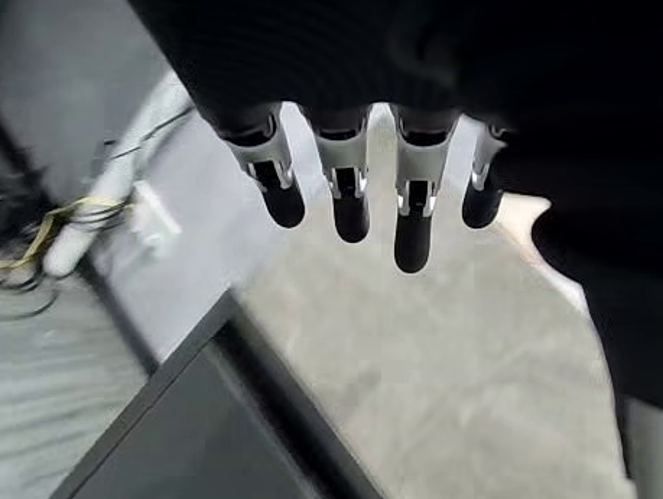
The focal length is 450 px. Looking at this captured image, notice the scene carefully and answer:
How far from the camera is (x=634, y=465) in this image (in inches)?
2.76

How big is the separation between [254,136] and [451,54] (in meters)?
0.072

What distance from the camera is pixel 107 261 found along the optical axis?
1.023 metres

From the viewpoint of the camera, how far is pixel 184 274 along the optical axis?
36.82 inches

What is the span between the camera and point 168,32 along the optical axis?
82 mm

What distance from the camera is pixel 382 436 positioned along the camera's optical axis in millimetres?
267

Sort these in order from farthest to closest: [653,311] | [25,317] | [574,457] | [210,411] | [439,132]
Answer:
[25,317] → [210,411] → [574,457] → [439,132] → [653,311]

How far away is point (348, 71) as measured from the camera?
81 millimetres

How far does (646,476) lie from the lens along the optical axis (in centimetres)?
6.9

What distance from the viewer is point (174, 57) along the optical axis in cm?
8.8

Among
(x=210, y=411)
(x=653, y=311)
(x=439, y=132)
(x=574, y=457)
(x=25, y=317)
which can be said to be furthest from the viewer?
(x=25, y=317)

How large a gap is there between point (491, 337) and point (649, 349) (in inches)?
7.54

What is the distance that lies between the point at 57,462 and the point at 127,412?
50.0cm

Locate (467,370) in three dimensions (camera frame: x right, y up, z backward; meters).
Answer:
(0.078, -0.070, -0.246)

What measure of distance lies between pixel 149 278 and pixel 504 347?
0.866 metres

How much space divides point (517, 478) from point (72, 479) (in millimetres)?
378

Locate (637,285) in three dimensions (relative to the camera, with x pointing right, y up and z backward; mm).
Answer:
(42, -5, -56)

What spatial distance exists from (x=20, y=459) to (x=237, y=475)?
58.9cm

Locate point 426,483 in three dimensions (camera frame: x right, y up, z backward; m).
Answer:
(0.056, -0.139, -0.251)

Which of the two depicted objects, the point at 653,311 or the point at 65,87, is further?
the point at 65,87

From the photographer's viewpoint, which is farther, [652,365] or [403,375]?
[403,375]

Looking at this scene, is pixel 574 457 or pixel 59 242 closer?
pixel 574 457

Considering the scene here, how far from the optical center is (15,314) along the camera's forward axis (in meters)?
0.902
